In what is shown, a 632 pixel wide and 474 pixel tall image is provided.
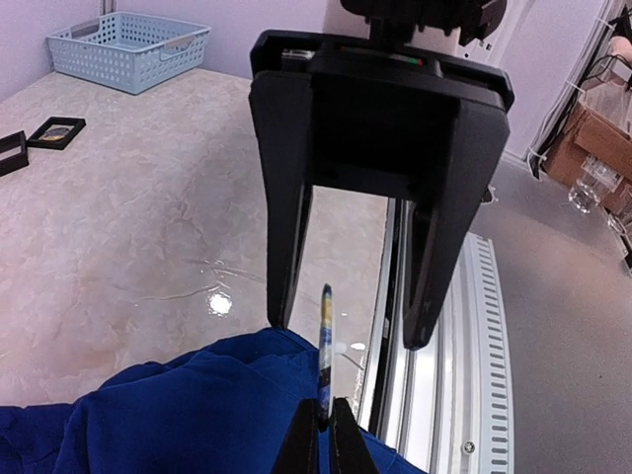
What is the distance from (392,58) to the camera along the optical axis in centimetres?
11.3

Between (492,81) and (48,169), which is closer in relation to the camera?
(492,81)

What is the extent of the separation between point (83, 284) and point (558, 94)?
0.817 m

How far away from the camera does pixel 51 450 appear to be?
150mm

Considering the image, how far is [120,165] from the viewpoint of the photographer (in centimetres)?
37.2

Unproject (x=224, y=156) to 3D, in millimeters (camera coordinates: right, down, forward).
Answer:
(-115, -99, 424)

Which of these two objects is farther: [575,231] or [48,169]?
[575,231]

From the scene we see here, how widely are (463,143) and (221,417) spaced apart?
6.20 inches

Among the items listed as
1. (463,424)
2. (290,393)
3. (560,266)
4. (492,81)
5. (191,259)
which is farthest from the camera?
(560,266)

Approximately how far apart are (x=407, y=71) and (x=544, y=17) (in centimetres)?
62.8

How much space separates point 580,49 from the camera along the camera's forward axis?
464 millimetres

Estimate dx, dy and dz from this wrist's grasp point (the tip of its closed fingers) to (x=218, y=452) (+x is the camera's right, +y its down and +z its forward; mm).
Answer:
(-45, 49, 42)

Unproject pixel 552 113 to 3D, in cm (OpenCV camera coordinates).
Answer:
(48.4, -24.7, 56.3)

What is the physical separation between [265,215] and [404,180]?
0.787 feet

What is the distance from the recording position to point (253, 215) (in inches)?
14.29

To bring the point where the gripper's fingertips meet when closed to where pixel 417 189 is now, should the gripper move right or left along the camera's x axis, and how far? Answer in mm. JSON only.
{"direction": "right", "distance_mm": 44}

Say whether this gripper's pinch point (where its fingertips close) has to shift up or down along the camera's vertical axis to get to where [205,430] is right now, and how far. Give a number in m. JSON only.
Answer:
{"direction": "down", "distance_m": 0.041}

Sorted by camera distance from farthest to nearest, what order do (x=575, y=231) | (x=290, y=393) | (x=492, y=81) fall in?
(x=575, y=231), (x=290, y=393), (x=492, y=81)

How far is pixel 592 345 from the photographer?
0.329 meters

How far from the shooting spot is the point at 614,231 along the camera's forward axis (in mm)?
559

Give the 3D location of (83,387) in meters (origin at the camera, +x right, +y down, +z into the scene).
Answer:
(-0.173, 0.114, 0.200)

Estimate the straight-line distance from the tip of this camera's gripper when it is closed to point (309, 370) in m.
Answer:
0.134

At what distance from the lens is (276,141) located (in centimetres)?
10.2

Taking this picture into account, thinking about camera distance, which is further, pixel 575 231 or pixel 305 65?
pixel 575 231

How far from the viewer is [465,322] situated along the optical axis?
0.319 metres

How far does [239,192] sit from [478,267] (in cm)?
29.3

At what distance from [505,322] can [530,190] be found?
35.1cm
